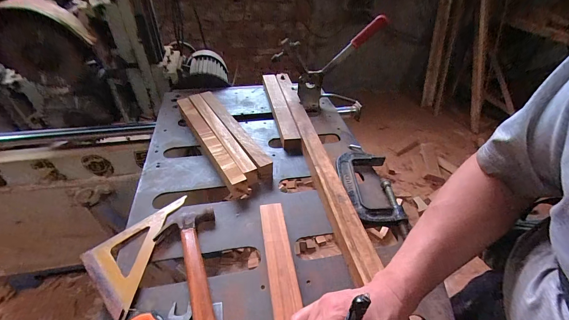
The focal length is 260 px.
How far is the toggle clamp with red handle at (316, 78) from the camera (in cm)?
77.7
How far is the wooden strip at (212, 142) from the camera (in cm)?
62.1
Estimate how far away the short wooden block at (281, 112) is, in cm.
75.4
